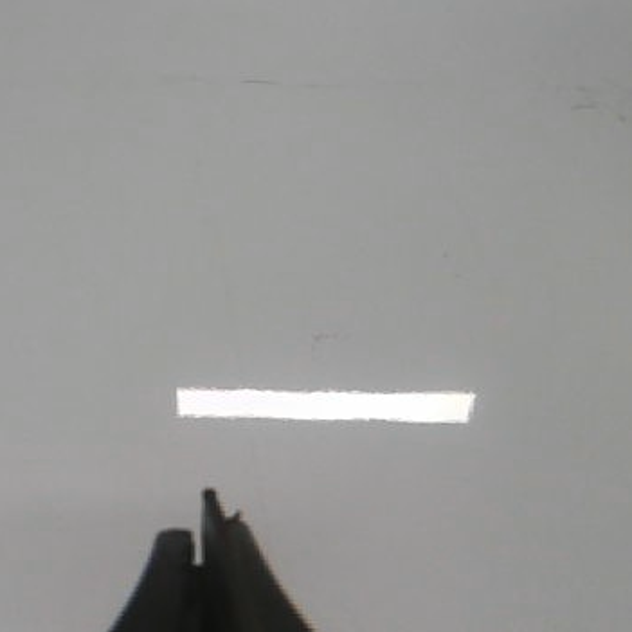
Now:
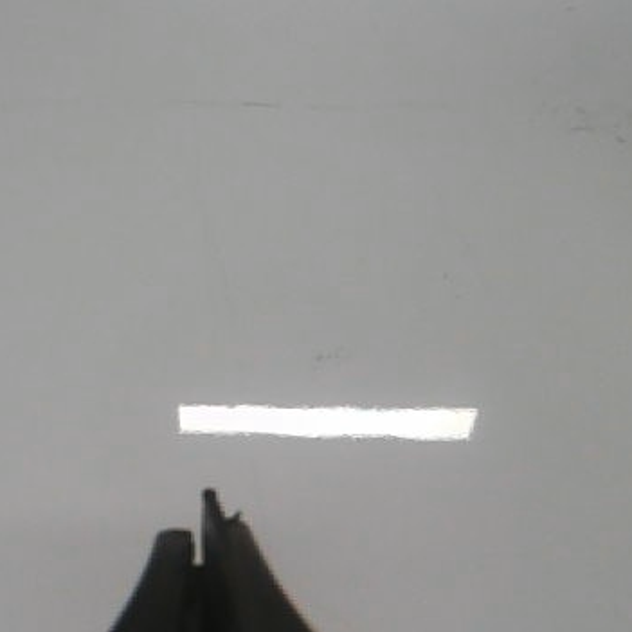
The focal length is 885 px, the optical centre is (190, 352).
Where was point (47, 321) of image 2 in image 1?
[44, 305]
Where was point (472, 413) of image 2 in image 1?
[471, 397]
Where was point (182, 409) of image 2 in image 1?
[181, 393]
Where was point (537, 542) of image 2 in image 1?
[536, 525]
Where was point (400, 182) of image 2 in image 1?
[400, 163]
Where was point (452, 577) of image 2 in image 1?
[451, 559]
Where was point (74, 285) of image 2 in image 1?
[71, 269]
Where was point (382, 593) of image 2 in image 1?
[381, 576]
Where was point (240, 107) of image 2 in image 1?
[238, 87]
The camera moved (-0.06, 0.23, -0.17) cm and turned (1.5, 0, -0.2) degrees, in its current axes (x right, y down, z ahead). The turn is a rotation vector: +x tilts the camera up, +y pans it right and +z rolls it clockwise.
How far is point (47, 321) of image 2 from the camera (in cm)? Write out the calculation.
Match in image 1: (44, 305)
Lens distortion: small
Without the rotation = (44, 305) rotated by (-1.5, 0, 0.2) degrees = (44, 328)
Parallax in y = 328 - 321 = 7 px, too small to triangulate
Depth ≈ 33.4 cm
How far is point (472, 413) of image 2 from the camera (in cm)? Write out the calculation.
Match in image 1: (471, 397)
Lens distortion: small
Without the rotation = (471, 397) rotated by (-1.5, 0, 0.2) degrees = (471, 421)
Parallax in y = 421 - 413 = 8 px, too small to triangulate
Depth ≈ 32.1 cm
